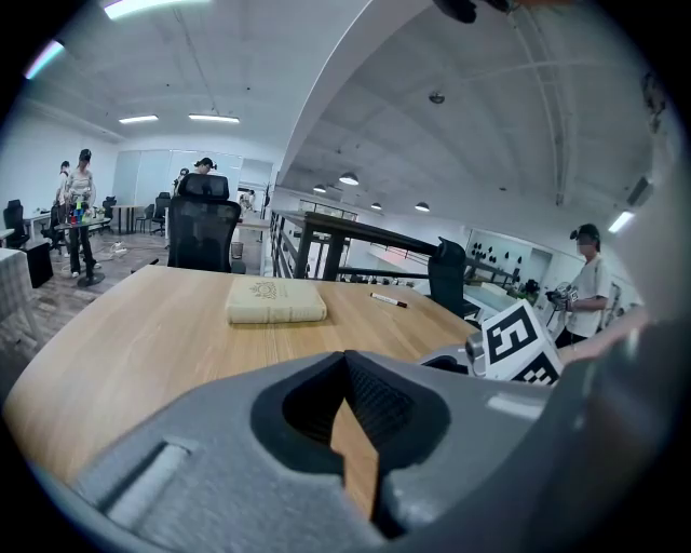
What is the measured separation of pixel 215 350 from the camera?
8.72 inches

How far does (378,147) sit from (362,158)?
2.359 ft

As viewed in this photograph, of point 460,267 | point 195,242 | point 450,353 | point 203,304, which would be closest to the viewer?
point 450,353

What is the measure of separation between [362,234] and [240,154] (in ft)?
15.757

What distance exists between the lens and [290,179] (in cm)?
603.6

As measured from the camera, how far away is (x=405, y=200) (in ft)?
19.526

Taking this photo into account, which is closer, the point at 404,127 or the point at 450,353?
the point at 450,353

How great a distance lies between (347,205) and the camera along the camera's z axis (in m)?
6.736

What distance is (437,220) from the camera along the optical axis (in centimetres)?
600.9

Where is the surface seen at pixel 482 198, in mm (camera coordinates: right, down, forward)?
(4687, -2527, 4298)

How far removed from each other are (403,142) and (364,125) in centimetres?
104.1

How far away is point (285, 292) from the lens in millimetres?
403

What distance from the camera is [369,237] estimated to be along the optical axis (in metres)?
0.791

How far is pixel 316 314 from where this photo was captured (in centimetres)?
37.6

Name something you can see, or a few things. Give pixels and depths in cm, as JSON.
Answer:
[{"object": "black office chair", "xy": [203, 226], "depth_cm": 87.3}, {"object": "book", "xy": [274, 301], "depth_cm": 35.0}]

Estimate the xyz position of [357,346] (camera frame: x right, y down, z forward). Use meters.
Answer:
(0.028, 0.163, 0.337)

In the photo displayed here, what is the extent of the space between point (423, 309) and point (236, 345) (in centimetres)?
63.2

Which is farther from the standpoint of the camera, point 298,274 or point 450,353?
point 298,274
